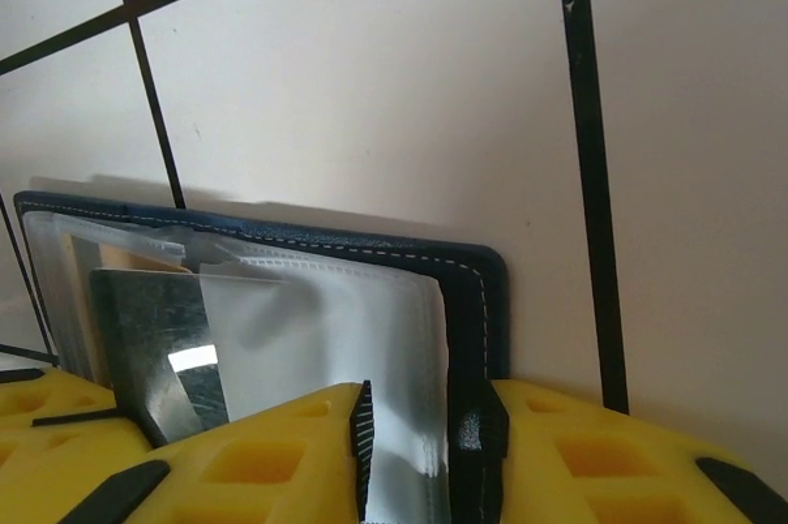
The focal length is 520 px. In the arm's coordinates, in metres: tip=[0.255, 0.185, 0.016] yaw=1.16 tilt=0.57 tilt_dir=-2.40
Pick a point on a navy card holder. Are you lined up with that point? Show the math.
Navy card holder: at (392, 249)
Going straight down, the gripper lands at: (429, 406)
Offset right in the image ~ -0.009 m
Offset up in the image ~ 0.028 m
Image right, in the arm's axes = (cos(yaw), sin(yaw)) = (cos(1.16), sin(1.16)) = (0.399, 0.917)
Image up, in the arm's axes = (-sin(yaw), cos(yaw)) = (-0.917, 0.399)
Move = offset right * image right + offset up * image up = -0.009 * (0.399, 0.917) + 0.028 * (-0.917, 0.399) = (-0.029, 0.003) m
Target = tip + move = (0.255, 0.185) + (-0.029, 0.003) = (0.226, 0.188) m
Distance to move = sqrt((-0.029)**2 + 0.003**2) = 0.029 m
Lined up (within 0.02 m)? 0.029 >= 0.02, so no
